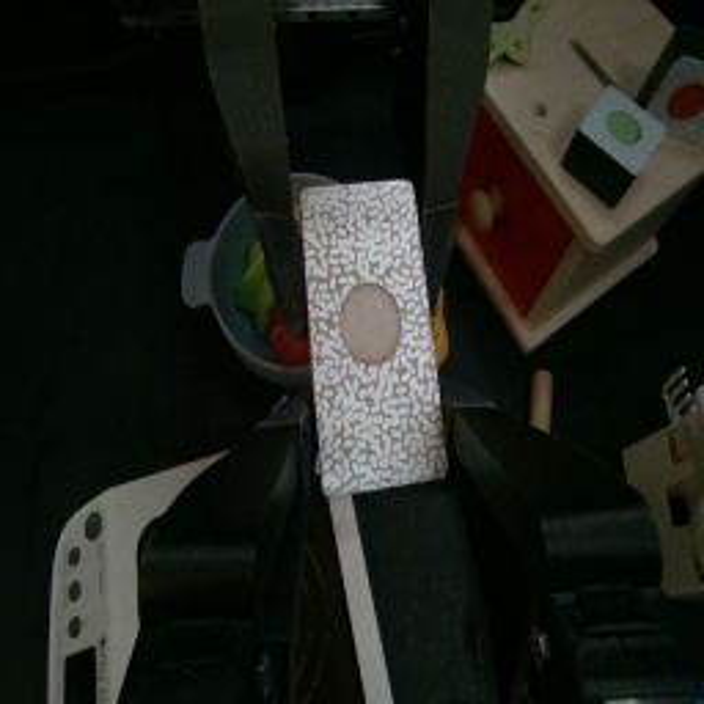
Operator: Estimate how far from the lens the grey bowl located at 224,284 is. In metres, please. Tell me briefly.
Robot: The depth is 0.312 m.
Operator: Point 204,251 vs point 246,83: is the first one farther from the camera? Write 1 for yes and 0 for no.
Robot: 1
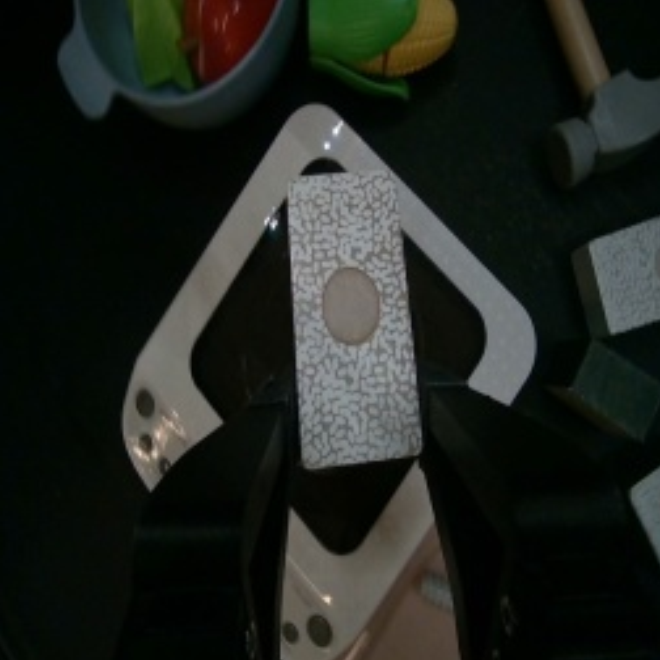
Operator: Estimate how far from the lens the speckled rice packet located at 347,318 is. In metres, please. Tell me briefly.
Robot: The depth is 0.123 m.
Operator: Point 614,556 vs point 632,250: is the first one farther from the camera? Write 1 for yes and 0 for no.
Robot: 0
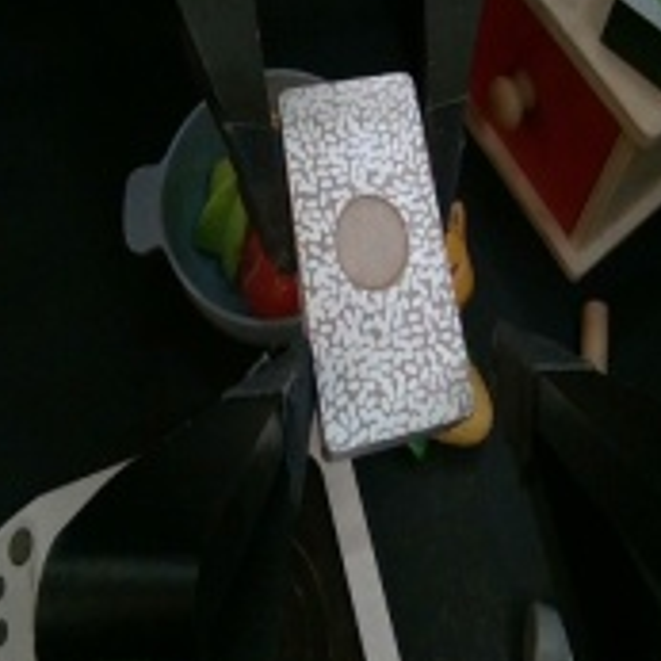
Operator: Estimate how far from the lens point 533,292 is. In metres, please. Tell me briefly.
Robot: The depth is 0.356 m.
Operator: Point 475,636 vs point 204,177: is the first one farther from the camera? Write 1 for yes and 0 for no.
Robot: 0
